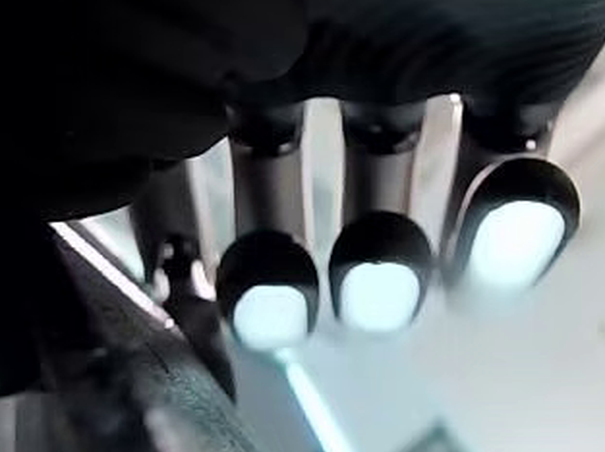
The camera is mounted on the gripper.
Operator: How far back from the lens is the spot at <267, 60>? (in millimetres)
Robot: approx. 74 millimetres
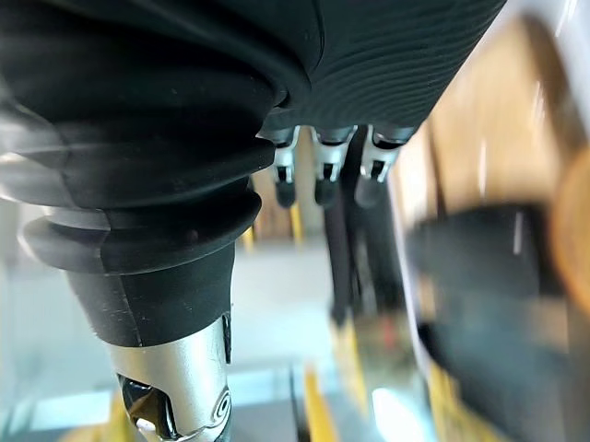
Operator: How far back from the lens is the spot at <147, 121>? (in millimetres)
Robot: approx. 50 millimetres
